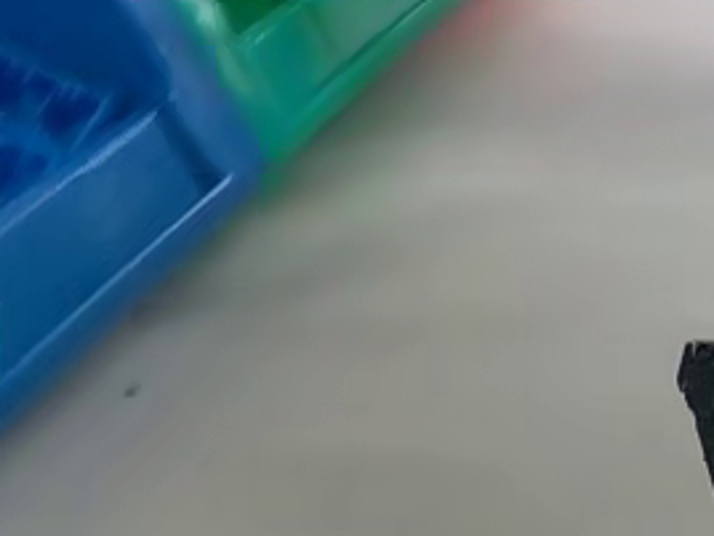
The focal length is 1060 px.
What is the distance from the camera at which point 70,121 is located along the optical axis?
217 millimetres

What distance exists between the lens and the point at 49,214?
7.53 inches

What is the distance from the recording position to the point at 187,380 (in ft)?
0.72

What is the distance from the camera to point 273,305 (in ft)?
0.79

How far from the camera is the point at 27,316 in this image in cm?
18.2

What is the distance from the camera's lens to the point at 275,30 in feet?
0.82

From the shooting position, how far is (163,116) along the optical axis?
21.8cm

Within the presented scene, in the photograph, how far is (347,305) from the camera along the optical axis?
240 millimetres
